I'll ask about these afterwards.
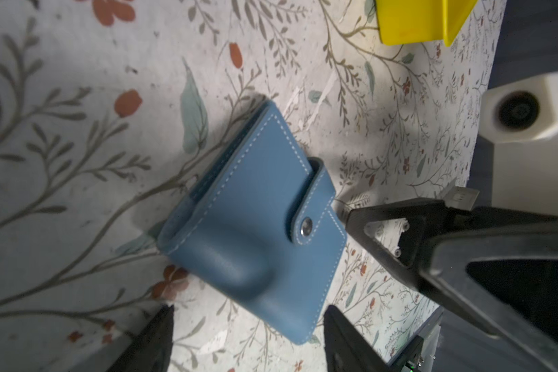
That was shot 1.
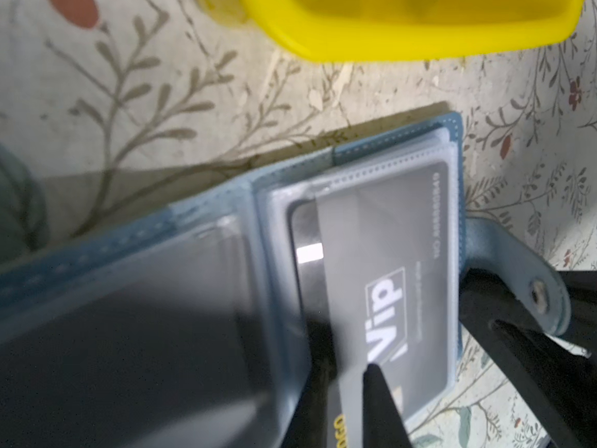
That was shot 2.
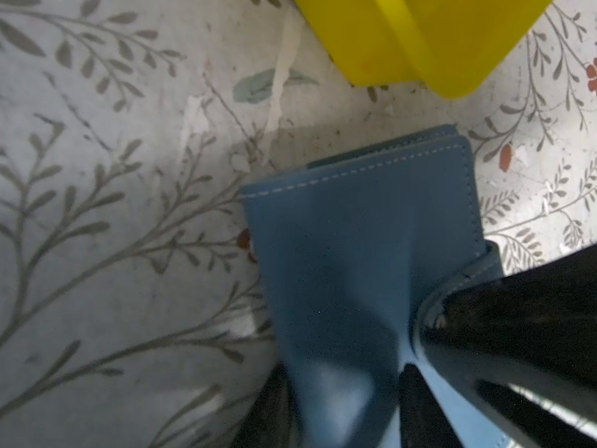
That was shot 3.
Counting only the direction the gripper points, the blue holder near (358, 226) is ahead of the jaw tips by 0.3 inches.
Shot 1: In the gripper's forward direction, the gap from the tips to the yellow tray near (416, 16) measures 4.3 inches.
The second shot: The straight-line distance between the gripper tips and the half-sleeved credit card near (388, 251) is 1.4 inches.
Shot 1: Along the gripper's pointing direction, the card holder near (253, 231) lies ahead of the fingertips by 0.6 inches.
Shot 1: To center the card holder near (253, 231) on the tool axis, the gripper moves 0.1 inches right and 1.2 inches up.
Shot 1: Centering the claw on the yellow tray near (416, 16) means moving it 4.2 inches right and 4.5 inches up.
